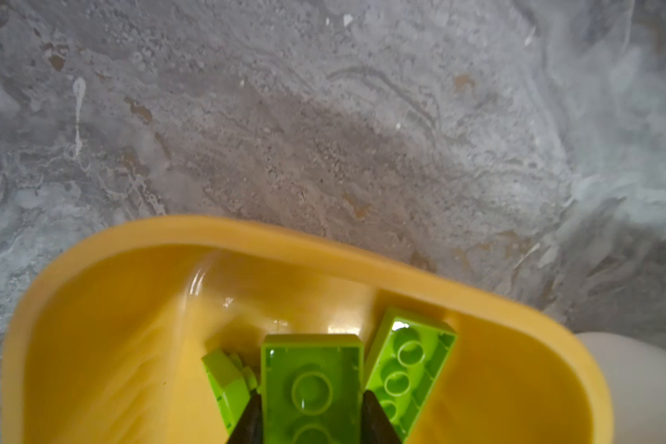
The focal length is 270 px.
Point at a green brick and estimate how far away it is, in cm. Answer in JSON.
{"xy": [311, 366], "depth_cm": 8.4}
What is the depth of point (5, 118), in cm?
11.1
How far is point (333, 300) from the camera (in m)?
0.131
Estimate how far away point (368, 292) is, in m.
0.130
